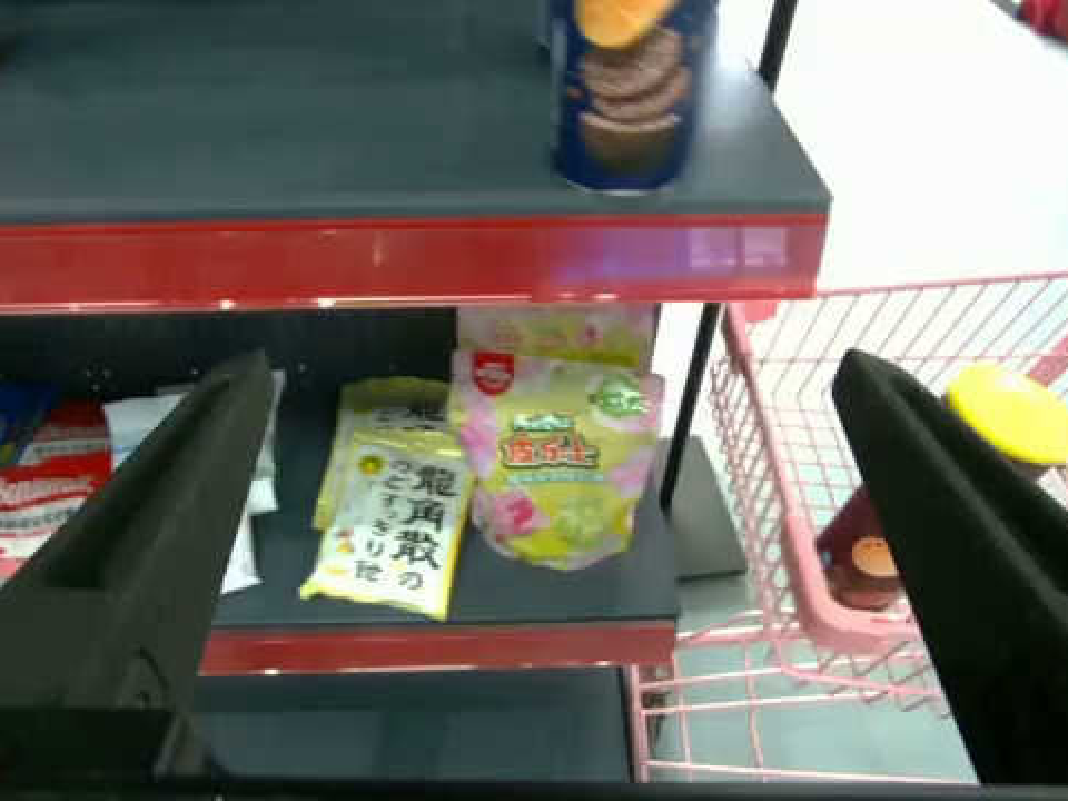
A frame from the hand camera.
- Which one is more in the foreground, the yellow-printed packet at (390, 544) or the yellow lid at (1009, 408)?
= yellow lid
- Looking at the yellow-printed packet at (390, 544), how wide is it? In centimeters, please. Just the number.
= 12.0
